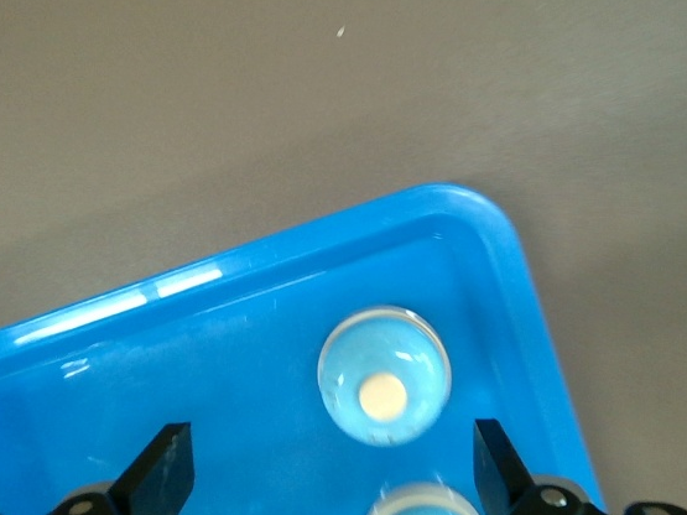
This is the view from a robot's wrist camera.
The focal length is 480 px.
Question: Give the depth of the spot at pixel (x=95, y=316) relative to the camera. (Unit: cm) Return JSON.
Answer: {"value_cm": 22.8}

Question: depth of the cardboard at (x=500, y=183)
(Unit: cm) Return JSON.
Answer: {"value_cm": null}

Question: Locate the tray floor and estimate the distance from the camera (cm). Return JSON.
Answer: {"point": [214, 390], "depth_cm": 25.7}

